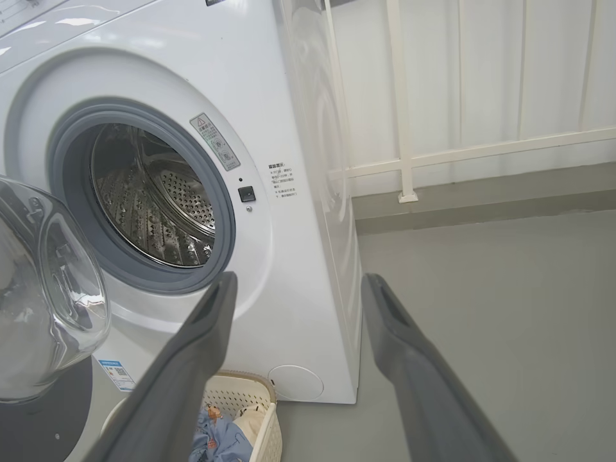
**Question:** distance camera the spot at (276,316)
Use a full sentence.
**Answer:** The distance from the camera to the spot at (276,316) is 52.5 centimetres.

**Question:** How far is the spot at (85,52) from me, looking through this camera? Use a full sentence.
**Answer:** The depth of the spot at (85,52) is 40.2 centimetres.

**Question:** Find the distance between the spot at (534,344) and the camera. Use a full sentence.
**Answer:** From the viewpoint of this photo, the spot at (534,344) is 66.8 centimetres away.

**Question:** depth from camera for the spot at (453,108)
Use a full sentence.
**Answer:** From the lens, the spot at (453,108) is about 122.6 centimetres away.

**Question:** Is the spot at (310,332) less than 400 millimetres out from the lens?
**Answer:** no

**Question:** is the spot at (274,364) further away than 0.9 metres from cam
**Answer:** no

